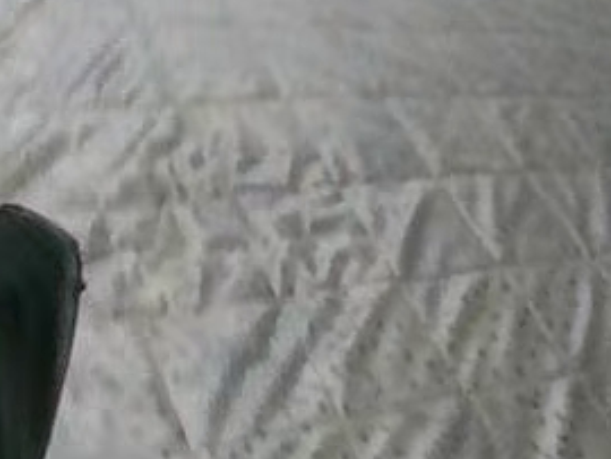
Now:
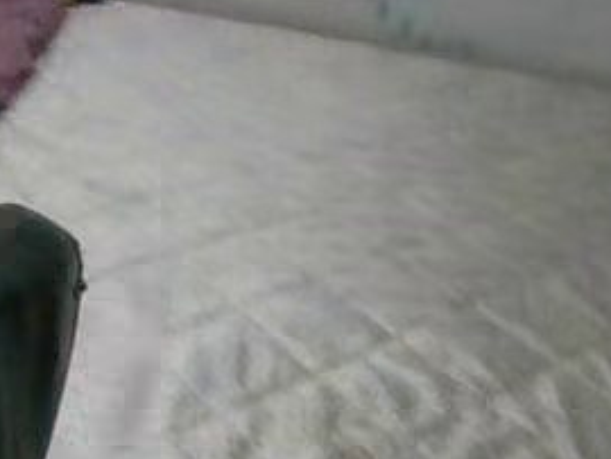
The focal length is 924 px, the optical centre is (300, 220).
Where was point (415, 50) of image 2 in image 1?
out of view
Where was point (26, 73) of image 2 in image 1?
out of view
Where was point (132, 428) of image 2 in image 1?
out of view
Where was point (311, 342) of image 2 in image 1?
[192, 78]
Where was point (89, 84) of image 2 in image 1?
out of view
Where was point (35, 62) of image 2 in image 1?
out of view
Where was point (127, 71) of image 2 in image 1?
out of view
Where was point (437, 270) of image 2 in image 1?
[371, 57]
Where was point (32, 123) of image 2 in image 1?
out of view
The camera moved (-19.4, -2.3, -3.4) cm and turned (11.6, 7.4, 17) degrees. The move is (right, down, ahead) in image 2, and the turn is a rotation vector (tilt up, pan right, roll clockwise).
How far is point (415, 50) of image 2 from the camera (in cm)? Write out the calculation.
Match in image 1: out of view, so can't triangulate
Estimated depth ≈ 140.6 cm
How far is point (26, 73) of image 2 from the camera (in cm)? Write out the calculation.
Match in image 1: out of view, so can't triangulate
Estimated depth ≈ 107.2 cm
